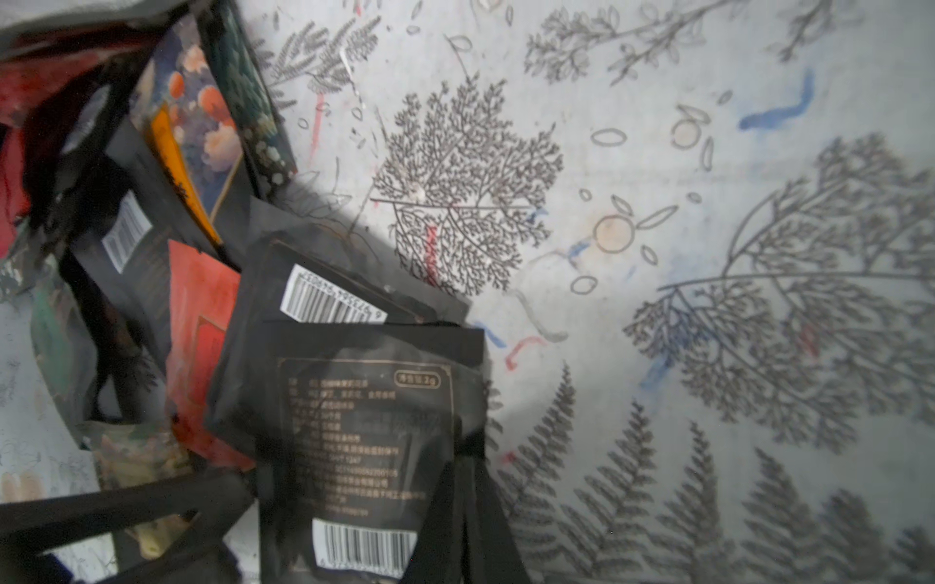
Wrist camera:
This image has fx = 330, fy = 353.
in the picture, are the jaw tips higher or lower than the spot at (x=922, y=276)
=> Lower.
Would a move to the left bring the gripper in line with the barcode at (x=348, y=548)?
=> Yes.
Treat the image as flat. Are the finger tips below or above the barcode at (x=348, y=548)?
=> Above.
